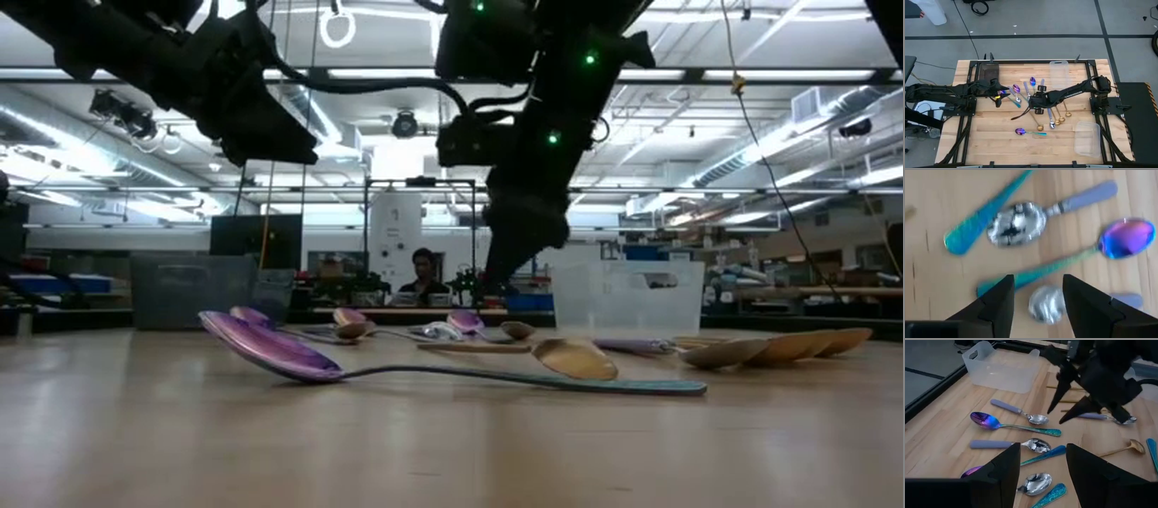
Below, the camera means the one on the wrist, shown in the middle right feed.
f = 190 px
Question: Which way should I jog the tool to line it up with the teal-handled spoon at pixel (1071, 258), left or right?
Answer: right

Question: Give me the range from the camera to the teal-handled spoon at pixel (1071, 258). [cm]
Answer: about 18.7 cm

